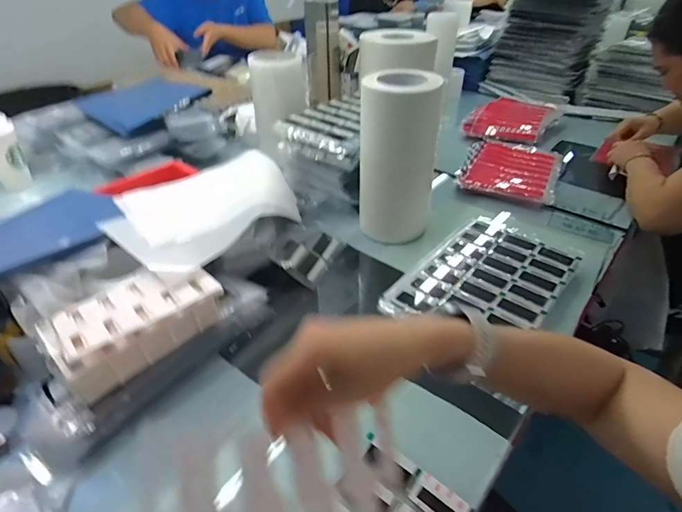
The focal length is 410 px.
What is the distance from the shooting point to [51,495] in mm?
421

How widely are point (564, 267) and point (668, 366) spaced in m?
0.907

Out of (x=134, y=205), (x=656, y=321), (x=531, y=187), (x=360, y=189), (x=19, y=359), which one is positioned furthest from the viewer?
(x=656, y=321)

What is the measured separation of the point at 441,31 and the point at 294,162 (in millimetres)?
715

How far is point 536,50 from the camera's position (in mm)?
1459

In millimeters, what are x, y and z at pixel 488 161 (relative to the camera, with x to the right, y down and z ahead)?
(354, -226, 972)

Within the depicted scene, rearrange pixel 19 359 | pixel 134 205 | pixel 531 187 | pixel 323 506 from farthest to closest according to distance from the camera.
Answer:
pixel 531 187
pixel 134 205
pixel 19 359
pixel 323 506

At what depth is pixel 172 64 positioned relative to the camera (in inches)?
58.53

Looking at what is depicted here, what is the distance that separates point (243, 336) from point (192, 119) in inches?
22.75

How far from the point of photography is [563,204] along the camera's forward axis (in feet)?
2.891

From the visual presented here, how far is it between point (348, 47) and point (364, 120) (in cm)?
47.3

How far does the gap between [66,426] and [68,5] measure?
260.9 centimetres

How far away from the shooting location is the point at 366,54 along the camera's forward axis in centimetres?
105.3

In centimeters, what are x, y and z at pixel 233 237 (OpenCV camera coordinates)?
(-16.0, -2.7, 60.6)

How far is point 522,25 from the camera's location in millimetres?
1438

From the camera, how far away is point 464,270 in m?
0.660

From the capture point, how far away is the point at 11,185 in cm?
92.9

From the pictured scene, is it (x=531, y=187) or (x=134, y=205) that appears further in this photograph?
(x=531, y=187)

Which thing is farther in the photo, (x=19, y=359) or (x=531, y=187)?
(x=531, y=187)

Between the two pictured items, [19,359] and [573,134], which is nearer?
[19,359]

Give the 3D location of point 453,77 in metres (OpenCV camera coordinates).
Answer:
(0.396, -0.627, 1.430)

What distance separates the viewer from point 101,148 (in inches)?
35.34

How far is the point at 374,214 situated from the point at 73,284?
49.8 cm
